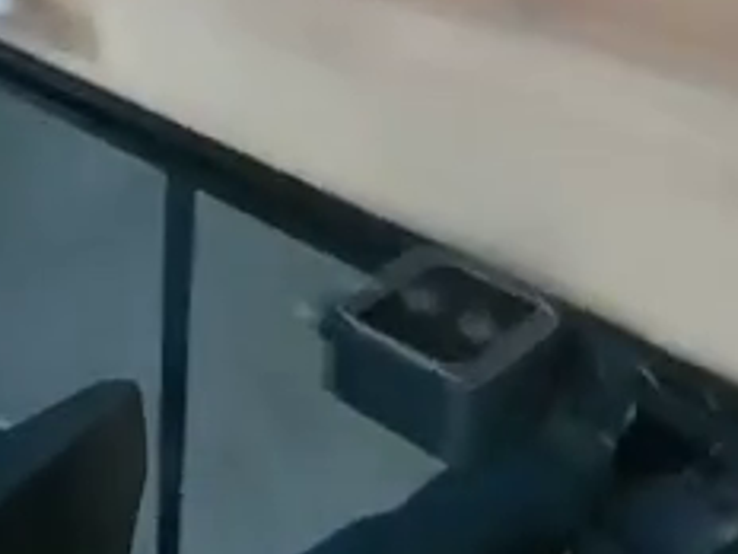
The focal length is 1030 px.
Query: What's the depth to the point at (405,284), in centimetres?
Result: Maybe 27.5 centimetres.
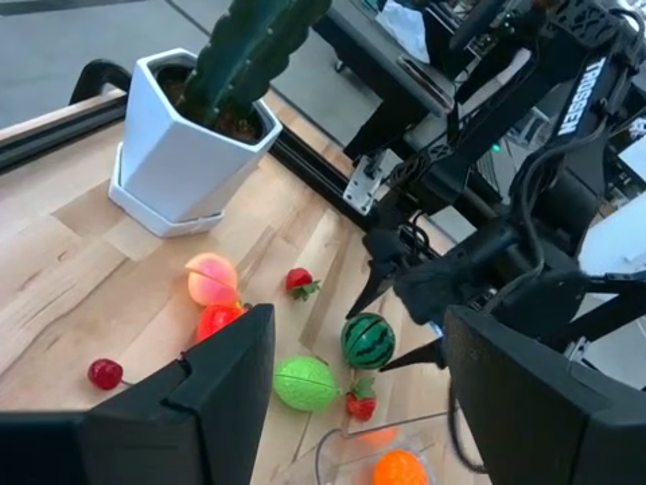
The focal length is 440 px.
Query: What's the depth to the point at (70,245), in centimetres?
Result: Maybe 38.2 centimetres.
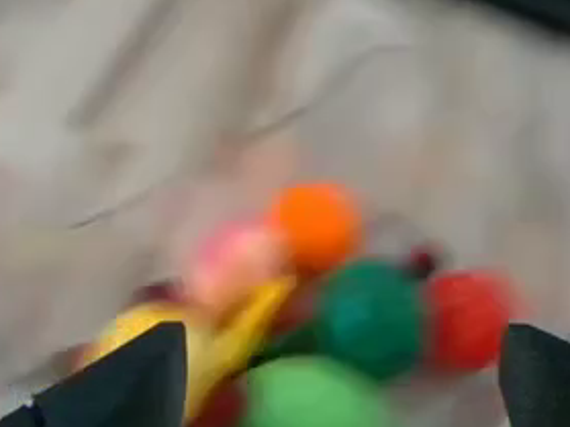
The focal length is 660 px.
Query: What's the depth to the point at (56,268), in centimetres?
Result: Maybe 34.9 centimetres.
